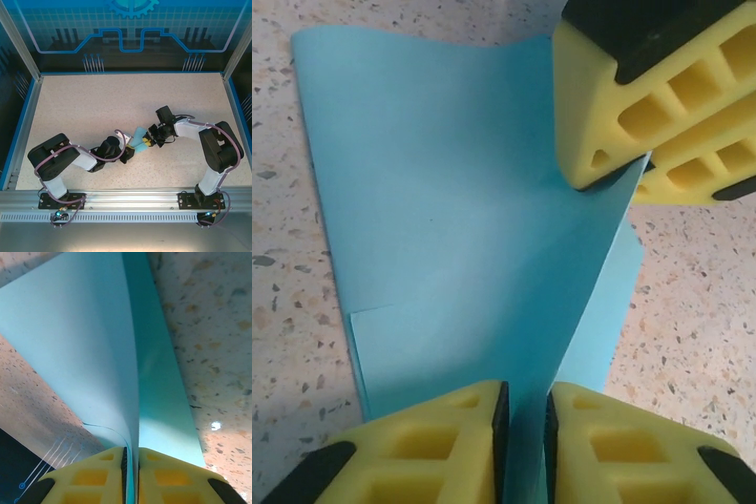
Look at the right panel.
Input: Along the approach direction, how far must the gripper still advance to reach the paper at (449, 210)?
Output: That'd be 1.9 inches.
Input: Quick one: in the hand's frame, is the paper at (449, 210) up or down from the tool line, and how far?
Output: Should be 1.1 inches up.
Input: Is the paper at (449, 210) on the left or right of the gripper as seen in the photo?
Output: Left, that's it.
